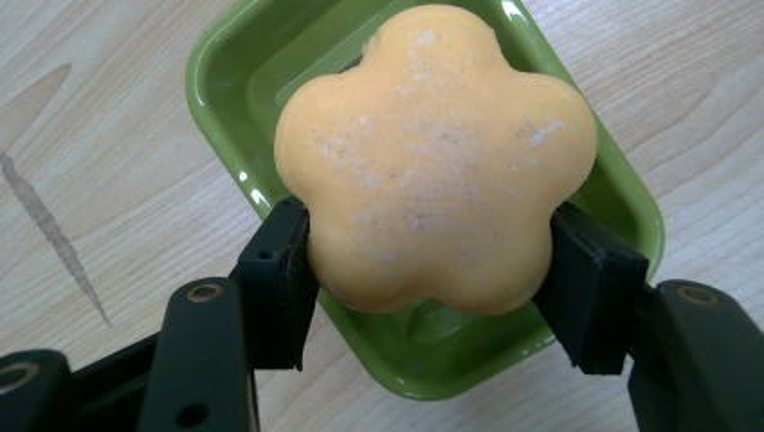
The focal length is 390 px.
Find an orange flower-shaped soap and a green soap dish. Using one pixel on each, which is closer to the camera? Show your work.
Orange flower-shaped soap: at (436, 144), depth ≈ 7.4 cm
Green soap dish: at (431, 350), depth ≈ 13.4 cm
Depths: 7.4 < 13.4
Answer: orange flower-shaped soap
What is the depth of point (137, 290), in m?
0.165
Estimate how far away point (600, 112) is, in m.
0.128
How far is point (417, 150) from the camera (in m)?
0.074
